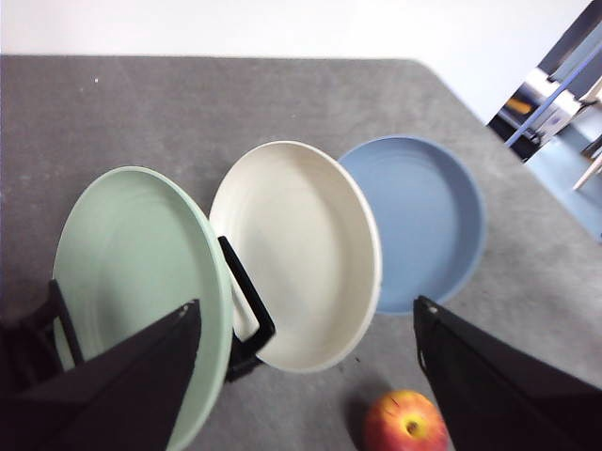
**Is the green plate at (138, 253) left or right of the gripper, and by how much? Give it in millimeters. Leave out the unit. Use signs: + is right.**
-130

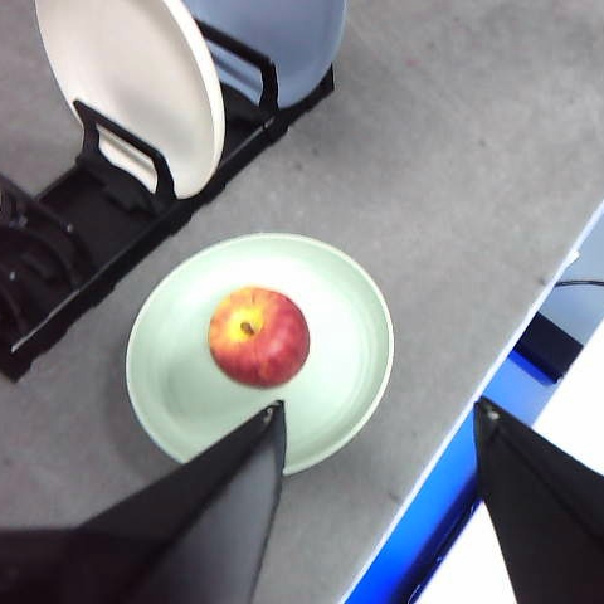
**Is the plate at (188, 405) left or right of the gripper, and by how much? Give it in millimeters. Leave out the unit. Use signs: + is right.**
-147

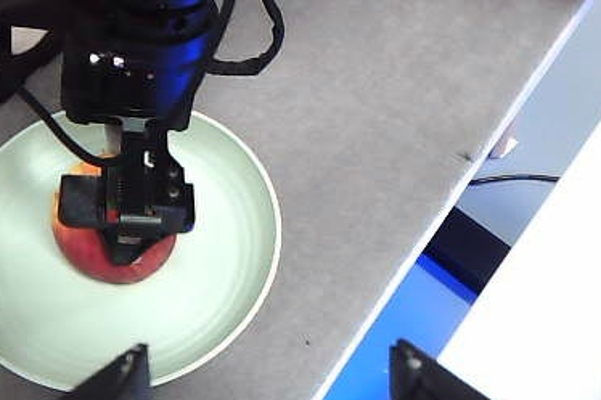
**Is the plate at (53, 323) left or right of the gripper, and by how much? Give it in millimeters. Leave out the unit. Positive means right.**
-132

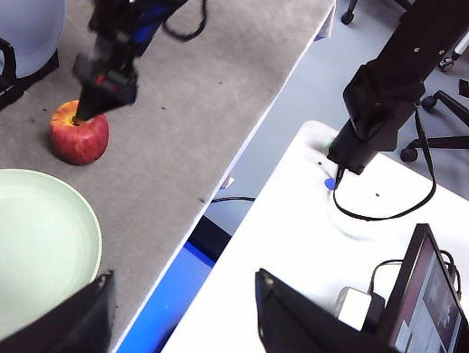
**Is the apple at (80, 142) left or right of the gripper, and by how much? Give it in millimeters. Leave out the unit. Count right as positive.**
-127

